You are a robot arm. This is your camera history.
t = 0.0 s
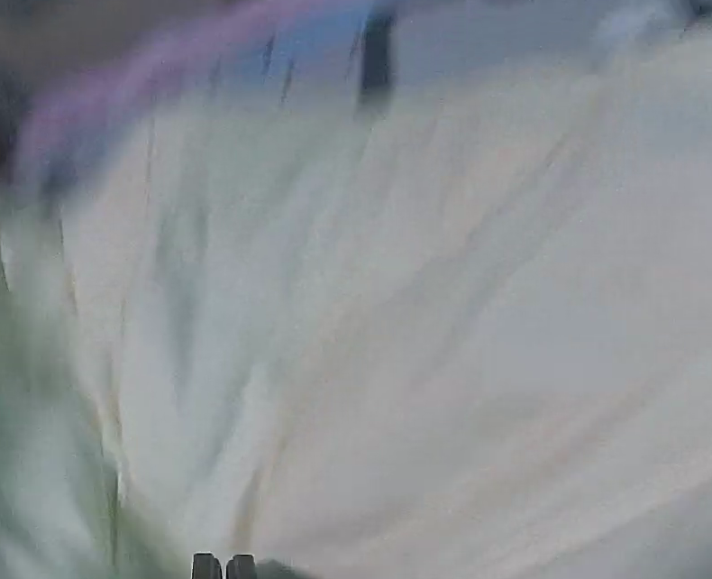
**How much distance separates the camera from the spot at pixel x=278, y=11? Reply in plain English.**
Relative to the camera, the spot at pixel x=278, y=11 sits at a depth of 787mm.

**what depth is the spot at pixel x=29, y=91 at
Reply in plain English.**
In this image, the depth of the spot at pixel x=29, y=91 is roughly 1857mm.

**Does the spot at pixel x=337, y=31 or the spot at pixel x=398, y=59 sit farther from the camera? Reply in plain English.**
Between the spot at pixel x=337, y=31 and the spot at pixel x=398, y=59, the greater distance from the camera belongs to the spot at pixel x=337, y=31.

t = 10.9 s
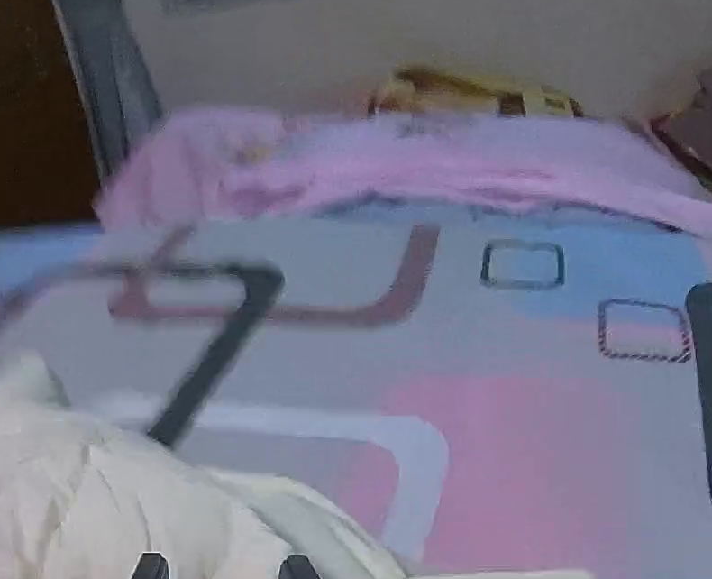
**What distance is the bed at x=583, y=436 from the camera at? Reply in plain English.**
The scene depth at the bed at x=583, y=436 is 319mm.

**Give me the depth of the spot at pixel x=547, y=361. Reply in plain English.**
The distance from the camera to the spot at pixel x=547, y=361 is 373mm.

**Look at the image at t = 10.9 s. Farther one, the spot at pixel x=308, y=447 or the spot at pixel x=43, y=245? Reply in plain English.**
Of the two, the spot at pixel x=308, y=447 and the spot at pixel x=43, y=245, the farther is the spot at pixel x=43, y=245.

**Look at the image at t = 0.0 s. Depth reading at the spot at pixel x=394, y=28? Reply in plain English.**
By my estimate, the spot at pixel x=394, y=28 is 536mm from the camera.

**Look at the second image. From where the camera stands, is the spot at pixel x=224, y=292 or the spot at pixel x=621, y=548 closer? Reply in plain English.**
In the depth comparison of the spot at pixel x=224, y=292 and the spot at pixel x=621, y=548, the closer one is the spot at pixel x=621, y=548.

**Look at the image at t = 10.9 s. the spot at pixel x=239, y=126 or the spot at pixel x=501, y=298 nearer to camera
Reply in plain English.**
Measured from the camera, the closer of the spot at pixel x=239, y=126 and the spot at pixel x=501, y=298 is the spot at pixel x=501, y=298.

